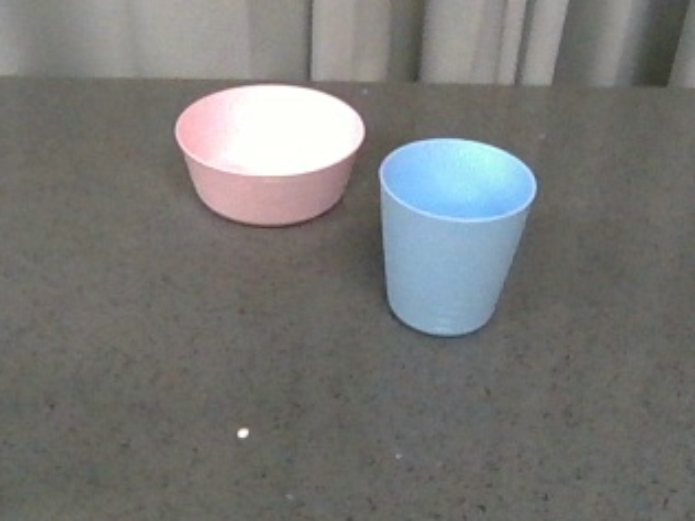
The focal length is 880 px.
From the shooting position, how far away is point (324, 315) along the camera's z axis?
1.603 ft

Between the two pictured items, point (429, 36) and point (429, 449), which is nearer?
point (429, 449)

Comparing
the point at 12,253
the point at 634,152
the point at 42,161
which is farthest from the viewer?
the point at 634,152

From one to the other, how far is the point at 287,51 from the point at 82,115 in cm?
17.9

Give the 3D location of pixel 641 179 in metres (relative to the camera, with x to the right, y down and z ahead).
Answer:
(0.203, -0.057, 0.631)

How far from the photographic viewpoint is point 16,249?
526 millimetres

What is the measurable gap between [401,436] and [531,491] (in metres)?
0.062

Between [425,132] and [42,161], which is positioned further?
[425,132]

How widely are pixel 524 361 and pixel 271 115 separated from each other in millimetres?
261

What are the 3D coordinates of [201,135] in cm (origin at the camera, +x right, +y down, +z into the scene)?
(-10.1, -8.6, 59.1)

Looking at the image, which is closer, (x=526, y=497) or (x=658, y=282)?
(x=526, y=497)

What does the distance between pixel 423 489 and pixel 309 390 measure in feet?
0.257

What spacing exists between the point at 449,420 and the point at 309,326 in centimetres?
9.5

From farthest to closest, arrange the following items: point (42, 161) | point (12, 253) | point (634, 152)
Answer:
point (634, 152) → point (42, 161) → point (12, 253)

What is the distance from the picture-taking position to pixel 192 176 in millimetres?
563

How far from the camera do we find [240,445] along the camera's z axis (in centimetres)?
40.6

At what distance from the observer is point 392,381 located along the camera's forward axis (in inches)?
17.65

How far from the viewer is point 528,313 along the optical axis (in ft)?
1.637

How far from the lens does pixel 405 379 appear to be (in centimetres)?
44.9

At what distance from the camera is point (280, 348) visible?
1.522ft

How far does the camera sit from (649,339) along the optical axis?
1.598 feet

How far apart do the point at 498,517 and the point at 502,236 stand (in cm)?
13.1

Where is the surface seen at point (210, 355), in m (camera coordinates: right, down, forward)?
(-0.072, 0.049, 0.456)
